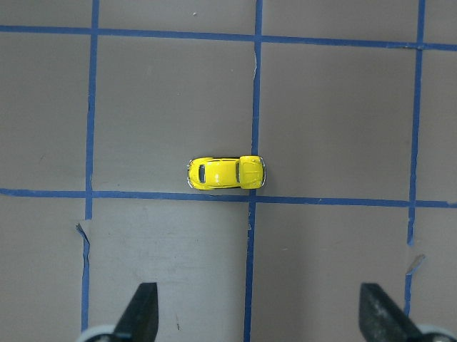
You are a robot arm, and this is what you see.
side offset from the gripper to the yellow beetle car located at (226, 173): Left 2 centimetres.
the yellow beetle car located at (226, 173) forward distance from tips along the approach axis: 30 centimetres.
